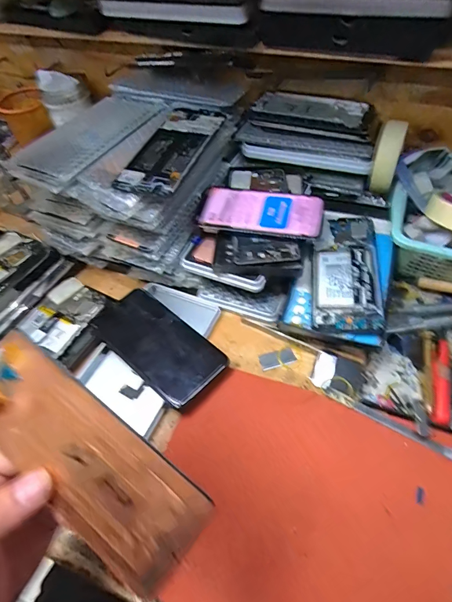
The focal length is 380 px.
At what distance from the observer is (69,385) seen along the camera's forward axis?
0.691 ft

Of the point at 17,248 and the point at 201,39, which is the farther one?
the point at 17,248

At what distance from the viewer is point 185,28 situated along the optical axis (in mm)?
415

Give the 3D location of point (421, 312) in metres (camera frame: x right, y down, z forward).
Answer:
(0.216, 0.013, 0.417)

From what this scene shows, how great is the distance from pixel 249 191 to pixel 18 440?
13.87 inches

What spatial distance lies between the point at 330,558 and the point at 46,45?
2.407 feet

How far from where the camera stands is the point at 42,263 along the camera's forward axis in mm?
486

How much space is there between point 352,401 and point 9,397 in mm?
296

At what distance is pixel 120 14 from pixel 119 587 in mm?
569

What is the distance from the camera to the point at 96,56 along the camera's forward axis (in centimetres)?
57.2

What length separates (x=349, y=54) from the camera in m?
0.396

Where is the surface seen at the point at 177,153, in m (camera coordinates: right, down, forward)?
(-0.054, -0.161, 0.412)

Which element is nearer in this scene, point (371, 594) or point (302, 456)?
point (371, 594)

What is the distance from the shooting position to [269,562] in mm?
299

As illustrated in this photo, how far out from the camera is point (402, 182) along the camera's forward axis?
0.461 m

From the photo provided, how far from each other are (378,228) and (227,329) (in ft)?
0.727

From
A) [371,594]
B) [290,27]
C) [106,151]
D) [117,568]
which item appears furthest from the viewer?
[106,151]

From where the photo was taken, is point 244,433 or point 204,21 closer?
point 244,433

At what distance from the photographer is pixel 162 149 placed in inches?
16.55

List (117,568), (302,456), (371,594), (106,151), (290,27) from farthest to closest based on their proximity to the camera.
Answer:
(106,151)
(290,27)
(302,456)
(371,594)
(117,568)

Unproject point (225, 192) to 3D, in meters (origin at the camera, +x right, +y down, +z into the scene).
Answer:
(0.000, -0.131, 0.455)

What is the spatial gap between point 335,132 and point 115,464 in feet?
1.408

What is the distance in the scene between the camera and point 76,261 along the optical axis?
0.514m
